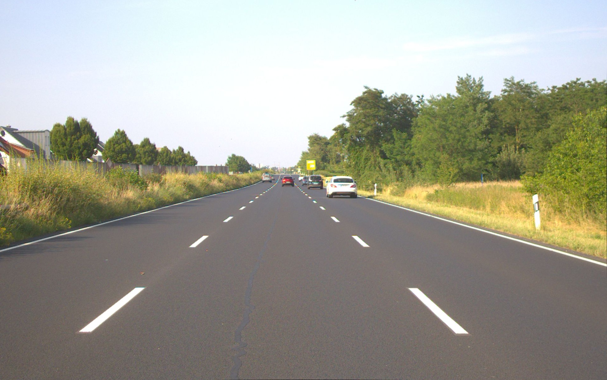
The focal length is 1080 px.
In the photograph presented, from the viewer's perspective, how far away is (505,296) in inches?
528

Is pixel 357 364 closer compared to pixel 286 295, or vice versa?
pixel 357 364

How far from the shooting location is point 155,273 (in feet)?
53.8

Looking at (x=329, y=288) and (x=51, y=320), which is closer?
(x=51, y=320)

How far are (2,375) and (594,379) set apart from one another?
4460mm

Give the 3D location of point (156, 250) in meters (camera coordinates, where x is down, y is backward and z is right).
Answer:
(1.24, -21.00, -2.82)

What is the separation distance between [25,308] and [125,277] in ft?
12.4

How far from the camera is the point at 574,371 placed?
8337 millimetres

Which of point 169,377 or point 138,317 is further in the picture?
point 138,317

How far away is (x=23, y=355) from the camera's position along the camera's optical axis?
9.05 m

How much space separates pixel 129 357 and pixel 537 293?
6683mm

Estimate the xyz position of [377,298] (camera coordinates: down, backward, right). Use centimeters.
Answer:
(137, -1326, 93)

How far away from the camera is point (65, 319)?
37.0ft

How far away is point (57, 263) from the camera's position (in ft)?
59.5

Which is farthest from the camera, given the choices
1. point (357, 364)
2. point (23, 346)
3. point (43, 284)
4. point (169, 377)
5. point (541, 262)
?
point (541, 262)

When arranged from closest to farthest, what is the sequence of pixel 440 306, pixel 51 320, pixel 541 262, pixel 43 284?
pixel 51 320 < pixel 440 306 < pixel 43 284 < pixel 541 262

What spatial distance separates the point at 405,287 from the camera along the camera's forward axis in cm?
1462

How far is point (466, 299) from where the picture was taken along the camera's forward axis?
1319 centimetres

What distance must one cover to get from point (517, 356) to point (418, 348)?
35.9 inches

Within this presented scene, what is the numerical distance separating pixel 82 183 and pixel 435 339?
2412cm

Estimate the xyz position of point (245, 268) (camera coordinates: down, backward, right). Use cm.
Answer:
(130, -1723, -90)

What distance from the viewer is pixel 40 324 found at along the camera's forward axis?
10971 millimetres

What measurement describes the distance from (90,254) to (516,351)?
12.1 metres
